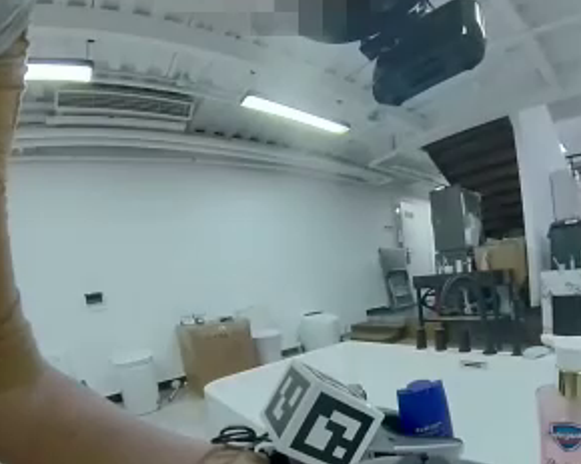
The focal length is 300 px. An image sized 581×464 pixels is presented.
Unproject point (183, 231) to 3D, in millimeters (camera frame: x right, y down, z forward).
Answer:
(-1224, -36, 3773)

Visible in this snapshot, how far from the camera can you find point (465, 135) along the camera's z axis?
3.564m

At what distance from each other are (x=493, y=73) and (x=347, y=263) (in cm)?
322.2

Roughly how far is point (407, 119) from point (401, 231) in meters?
2.230

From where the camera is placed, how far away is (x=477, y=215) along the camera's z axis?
340.5 centimetres

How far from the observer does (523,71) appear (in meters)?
2.361

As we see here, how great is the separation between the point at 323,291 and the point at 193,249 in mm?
1817

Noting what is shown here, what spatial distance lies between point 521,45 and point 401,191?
3495 mm

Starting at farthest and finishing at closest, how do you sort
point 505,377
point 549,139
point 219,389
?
point 549,139 → point 219,389 → point 505,377

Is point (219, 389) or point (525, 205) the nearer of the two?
point (219, 389)

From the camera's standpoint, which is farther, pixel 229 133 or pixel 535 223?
pixel 229 133

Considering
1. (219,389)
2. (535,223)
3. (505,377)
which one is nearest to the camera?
(505,377)

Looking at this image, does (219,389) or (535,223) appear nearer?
(219,389)

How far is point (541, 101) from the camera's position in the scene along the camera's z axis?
7.775ft

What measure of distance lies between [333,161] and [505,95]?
2.402 meters

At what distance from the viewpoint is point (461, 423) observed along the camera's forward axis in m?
0.447

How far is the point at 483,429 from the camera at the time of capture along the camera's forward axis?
39.8cm

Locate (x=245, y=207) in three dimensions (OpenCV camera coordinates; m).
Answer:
(-0.566, -0.315, 4.177)

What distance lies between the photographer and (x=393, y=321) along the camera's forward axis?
12.883 ft

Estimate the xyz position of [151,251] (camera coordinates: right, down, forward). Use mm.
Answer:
(-1534, 157, 3574)

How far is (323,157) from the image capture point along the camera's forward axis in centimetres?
448.4

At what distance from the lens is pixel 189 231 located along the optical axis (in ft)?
12.483

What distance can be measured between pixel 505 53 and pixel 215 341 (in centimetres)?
369.7
